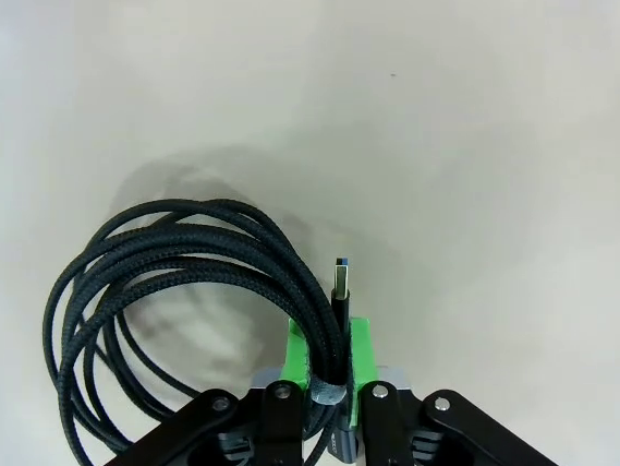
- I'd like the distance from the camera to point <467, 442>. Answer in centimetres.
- Point <467, 442> sits about 8.1 centimetres away.
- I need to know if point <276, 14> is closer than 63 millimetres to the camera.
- no
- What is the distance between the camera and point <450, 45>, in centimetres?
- Maybe 13.4 centimetres.
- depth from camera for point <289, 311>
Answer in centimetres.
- Depth: 12.7 centimetres.
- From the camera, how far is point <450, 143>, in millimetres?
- 147 millimetres or so.
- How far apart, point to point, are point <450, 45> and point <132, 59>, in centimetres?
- About 12.7 centimetres apart.
